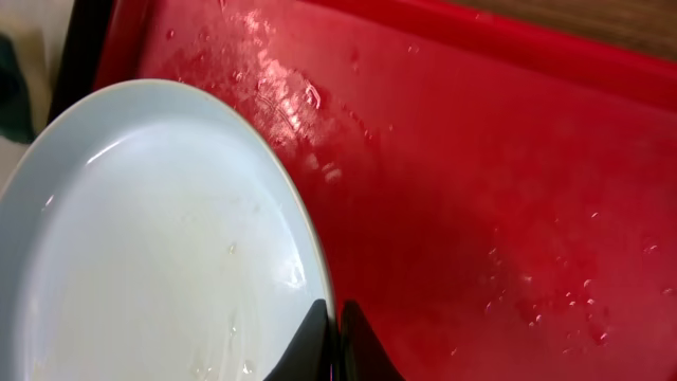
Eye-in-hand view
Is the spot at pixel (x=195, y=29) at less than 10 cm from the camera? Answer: no
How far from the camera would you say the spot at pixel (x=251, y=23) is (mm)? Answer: Approximately 226 mm.
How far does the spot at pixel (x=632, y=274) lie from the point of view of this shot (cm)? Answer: 16.9 cm from the camera.
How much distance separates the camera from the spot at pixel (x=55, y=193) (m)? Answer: The camera is 0.154 m from the spot at pixel (x=55, y=193).
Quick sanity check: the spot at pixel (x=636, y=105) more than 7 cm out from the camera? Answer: yes
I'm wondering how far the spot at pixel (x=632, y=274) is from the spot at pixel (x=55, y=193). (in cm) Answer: It comes to 27.8 cm.
